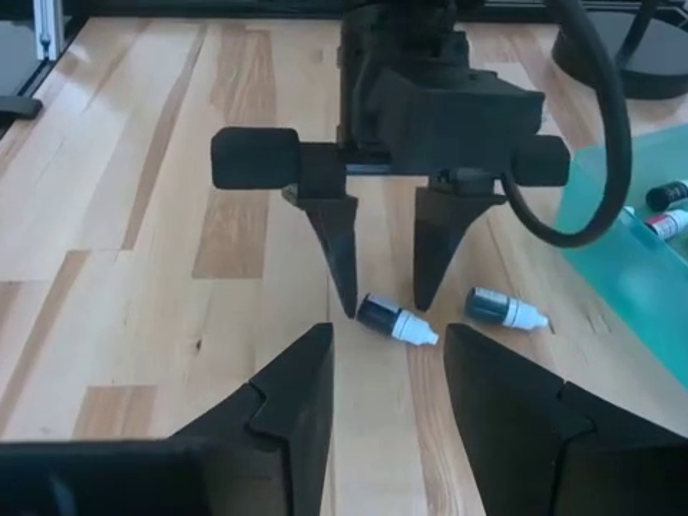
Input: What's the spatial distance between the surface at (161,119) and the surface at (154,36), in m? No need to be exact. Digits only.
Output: 0.18
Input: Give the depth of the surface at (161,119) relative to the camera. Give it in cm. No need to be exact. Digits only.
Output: 42
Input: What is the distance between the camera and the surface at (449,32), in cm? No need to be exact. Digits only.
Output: 22
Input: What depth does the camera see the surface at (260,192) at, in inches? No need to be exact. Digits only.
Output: 14
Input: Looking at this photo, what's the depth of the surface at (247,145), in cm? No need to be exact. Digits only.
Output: 21
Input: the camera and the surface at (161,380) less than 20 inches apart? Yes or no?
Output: yes
